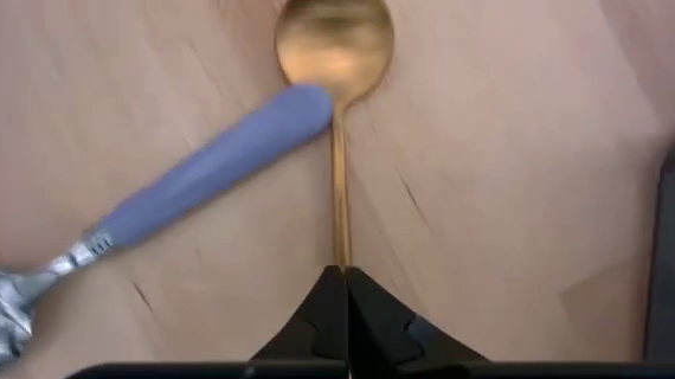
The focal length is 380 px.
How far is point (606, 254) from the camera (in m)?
0.141
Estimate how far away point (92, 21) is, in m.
0.138
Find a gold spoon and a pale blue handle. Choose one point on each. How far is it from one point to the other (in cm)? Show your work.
Gold spoon: at (334, 33), depth ≈ 13.4 cm
Pale blue handle: at (289, 120), depth ≈ 13.1 cm
Difference across the image ≈ 3.5 cm
Depth difference = 13.4 - 13.1 = 0.3 cm
Distance = √(difference across the image² + depth difference²) = √(3.5² + 0.3²) = 3.5 cm
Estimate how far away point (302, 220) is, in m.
0.138
